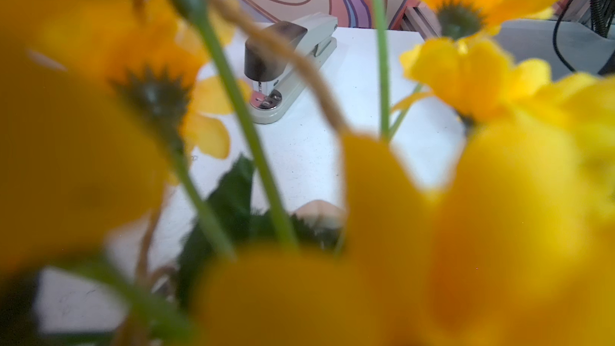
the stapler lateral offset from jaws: Left by 31 millimeters
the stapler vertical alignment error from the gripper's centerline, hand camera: Up by 20 millimeters
